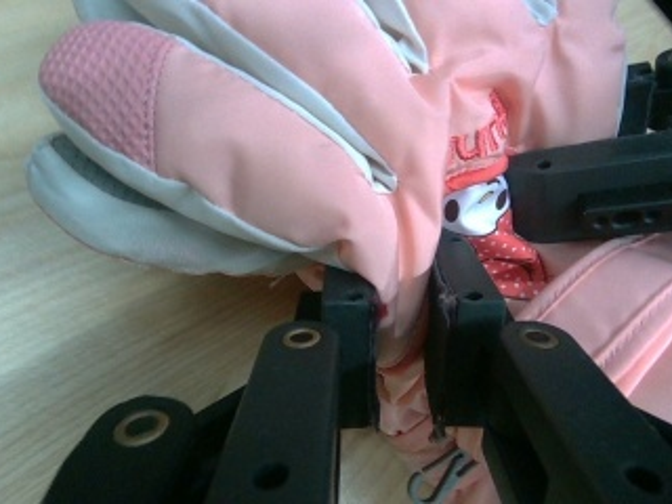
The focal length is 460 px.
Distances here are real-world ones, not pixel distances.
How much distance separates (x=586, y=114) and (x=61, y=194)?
4.52 inches

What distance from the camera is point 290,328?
0.241 feet

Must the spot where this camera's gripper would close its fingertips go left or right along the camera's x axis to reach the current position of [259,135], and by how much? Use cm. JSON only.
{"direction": "left", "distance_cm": 2.6}

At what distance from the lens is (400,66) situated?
0.079m

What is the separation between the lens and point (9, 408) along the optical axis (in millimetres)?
108

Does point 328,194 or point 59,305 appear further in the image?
point 59,305

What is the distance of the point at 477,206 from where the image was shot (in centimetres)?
10.4

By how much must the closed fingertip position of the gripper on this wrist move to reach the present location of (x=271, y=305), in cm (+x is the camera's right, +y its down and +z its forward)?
(-3.3, 1.0, 2.5)

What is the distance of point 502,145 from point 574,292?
36 mm

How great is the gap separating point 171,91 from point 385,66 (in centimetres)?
3.5

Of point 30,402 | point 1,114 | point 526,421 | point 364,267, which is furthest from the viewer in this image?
point 1,114

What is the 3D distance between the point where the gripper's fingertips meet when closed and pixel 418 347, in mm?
22

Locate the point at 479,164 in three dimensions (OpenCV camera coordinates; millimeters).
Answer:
(32, -19, 100)

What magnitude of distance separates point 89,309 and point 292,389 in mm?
85

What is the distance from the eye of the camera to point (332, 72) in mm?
74

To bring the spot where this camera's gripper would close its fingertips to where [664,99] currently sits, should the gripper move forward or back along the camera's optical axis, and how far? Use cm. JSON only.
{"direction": "forward", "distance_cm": 2.0}

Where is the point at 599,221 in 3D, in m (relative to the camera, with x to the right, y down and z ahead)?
(0.060, -0.007, 0.102)

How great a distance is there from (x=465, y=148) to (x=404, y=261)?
0.030 meters

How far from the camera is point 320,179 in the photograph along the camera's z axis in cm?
7.4

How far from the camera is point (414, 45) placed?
0.272 feet

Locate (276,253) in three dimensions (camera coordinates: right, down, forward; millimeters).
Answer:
(-11, 0, 85)

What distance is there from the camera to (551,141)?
0.371 ft

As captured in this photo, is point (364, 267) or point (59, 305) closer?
point (364, 267)

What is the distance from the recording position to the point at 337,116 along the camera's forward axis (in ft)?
0.250

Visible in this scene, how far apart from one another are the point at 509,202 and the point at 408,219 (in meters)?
0.039

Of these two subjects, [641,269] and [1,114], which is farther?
[1,114]

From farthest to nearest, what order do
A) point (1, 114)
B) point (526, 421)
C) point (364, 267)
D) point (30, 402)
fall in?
point (1, 114)
point (30, 402)
point (364, 267)
point (526, 421)
